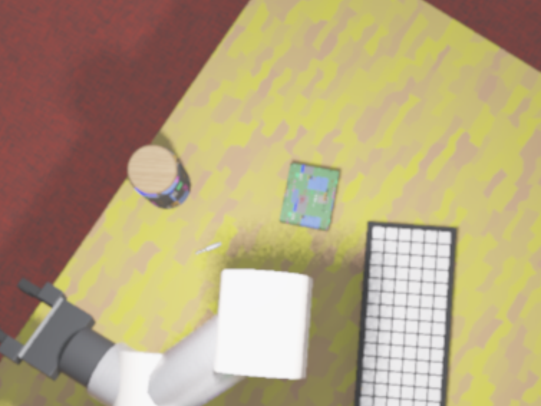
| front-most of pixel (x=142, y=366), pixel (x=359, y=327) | pixel (x=142, y=366) |
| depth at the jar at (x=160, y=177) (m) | 1.2 |
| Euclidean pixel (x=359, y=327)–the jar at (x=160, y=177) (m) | 0.4 |
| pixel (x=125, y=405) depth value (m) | 1.0 |
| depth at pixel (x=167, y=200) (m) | 1.3 |
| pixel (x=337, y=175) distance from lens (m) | 1.3 |
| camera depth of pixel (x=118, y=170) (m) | 2.1 |
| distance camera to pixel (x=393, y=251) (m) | 1.3 |
